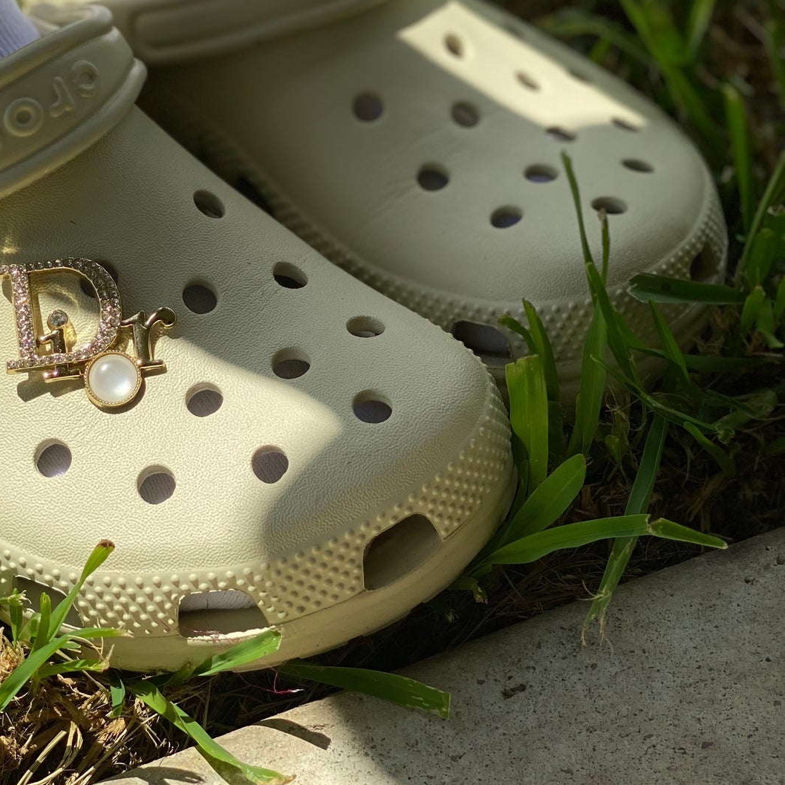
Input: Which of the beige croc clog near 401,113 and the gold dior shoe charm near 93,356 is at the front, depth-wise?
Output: The gold dior shoe charm.
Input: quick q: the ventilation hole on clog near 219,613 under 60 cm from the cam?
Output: Yes.
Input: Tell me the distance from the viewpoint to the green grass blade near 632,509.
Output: 44.7 cm.
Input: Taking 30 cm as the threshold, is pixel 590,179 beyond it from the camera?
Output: Yes.
